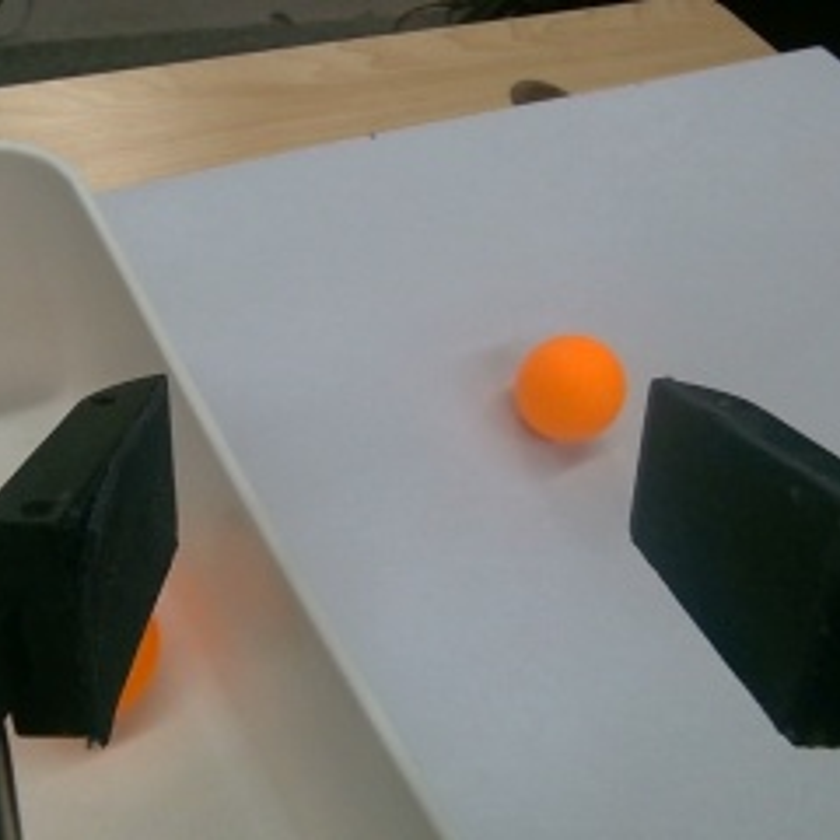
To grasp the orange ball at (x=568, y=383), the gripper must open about 39 mm.
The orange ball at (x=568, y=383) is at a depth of 276 mm.
